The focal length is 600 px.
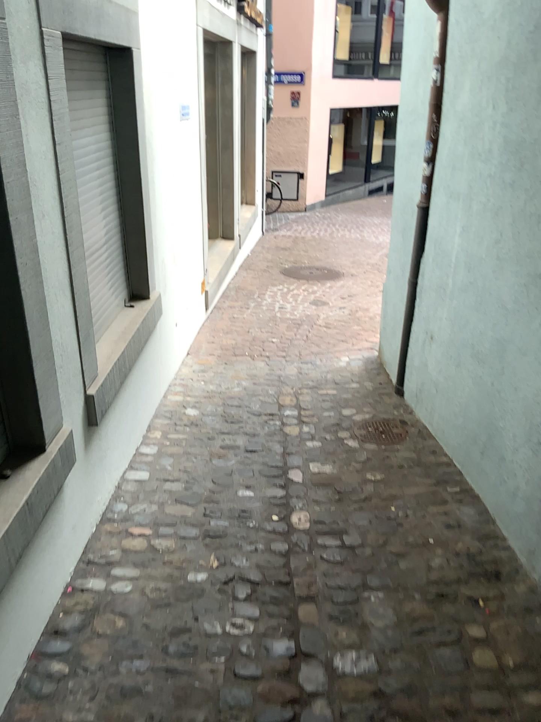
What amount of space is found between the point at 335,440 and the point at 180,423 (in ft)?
2.74

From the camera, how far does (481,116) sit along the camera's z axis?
95.6 inches

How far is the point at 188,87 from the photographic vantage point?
10.7 ft

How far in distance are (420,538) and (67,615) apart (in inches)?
51.3

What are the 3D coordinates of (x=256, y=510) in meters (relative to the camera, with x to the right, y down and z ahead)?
(-0.05, 0.66, 2.52)

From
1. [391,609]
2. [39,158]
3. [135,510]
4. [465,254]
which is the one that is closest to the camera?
[39,158]

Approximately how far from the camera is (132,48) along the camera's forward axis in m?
2.69

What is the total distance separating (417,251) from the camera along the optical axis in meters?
3.36

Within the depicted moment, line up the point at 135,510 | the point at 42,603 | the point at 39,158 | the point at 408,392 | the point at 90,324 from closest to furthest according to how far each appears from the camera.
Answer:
the point at 39,158, the point at 42,603, the point at 90,324, the point at 135,510, the point at 408,392

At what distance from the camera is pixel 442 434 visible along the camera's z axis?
2959mm

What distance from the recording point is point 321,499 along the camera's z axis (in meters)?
2.61

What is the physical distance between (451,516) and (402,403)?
1131 mm

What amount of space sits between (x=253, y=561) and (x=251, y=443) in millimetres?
923

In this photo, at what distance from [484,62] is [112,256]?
5.85 ft

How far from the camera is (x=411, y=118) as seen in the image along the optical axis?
10.1ft

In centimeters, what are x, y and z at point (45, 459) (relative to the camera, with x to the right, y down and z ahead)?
(-67, 32, 178)

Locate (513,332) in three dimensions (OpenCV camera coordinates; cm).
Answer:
(92, -8, 226)

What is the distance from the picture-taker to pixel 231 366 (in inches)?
161

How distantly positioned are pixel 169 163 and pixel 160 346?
0.99 meters

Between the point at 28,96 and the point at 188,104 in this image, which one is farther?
the point at 188,104

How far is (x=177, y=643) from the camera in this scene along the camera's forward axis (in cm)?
183

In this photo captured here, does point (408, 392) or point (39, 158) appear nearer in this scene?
point (39, 158)

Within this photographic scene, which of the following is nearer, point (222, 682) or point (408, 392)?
point (222, 682)
